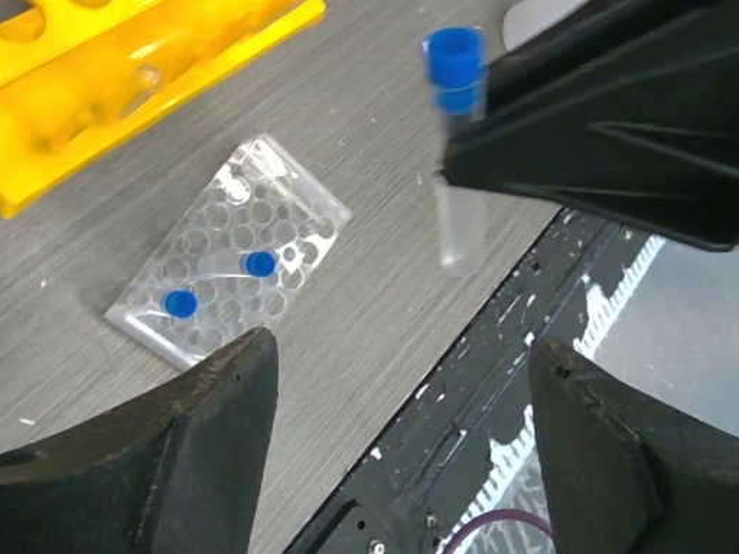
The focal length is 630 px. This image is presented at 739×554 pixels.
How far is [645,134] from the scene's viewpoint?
14.1cm

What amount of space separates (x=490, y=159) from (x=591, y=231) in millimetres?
484

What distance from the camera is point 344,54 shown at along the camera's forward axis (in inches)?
17.26

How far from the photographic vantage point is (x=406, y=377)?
461mm

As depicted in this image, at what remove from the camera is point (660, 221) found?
0.158 m

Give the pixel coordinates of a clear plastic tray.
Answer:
(228, 251)

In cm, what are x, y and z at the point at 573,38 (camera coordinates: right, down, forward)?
(4.9, -5.7, 14.6)

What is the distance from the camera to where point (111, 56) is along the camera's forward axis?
1.104ft

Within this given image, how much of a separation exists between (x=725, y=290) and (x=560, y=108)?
73.4cm

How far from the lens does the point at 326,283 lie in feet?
1.399

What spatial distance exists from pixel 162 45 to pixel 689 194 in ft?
0.975

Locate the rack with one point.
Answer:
(103,49)

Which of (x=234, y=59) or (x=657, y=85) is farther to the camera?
(x=234, y=59)

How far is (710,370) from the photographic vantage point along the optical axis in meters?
0.718

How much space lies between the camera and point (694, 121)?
0.139 m

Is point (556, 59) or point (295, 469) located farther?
point (295, 469)

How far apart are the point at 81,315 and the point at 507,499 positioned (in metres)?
0.357

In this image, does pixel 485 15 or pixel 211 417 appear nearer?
pixel 211 417

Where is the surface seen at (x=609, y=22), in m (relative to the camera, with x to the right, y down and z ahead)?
(0.057, -0.060, 0.143)
